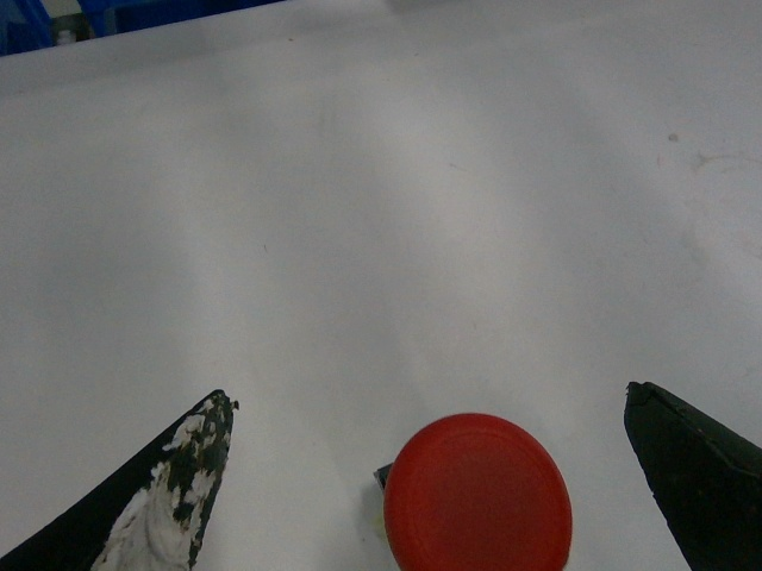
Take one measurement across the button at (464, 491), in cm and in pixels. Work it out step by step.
Physical size ~ 3.7 cm
Edges: (383, 491), (567, 491)
Size in pixels = 567 - 383 = 184 px
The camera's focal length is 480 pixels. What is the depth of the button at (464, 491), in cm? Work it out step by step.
Depth = focal length * physical size / size in pixels = 480 * 3.7 / 184 = 9.7 cm
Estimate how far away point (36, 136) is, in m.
0.220
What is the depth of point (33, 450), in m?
0.160
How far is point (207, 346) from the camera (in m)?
0.179
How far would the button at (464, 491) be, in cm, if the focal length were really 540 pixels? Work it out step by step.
Depth = focal length * physical size / size in pixels = 540 * 3.7 / 184 = 10.9 cm
